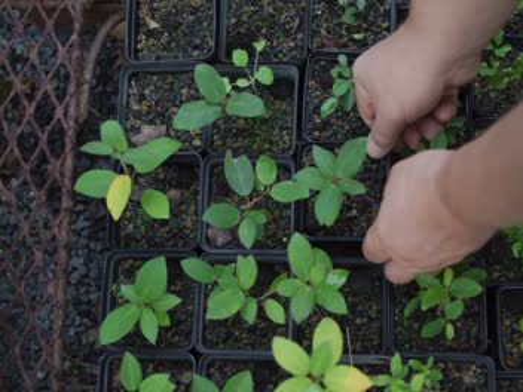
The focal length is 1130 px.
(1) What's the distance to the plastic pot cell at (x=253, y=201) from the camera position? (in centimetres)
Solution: 92.1 centimetres
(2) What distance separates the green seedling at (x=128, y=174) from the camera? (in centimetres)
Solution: 94.1 centimetres
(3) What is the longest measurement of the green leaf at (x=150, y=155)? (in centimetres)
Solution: 4.3 centimetres
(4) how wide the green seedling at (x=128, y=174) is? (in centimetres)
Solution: 7.9 centimetres
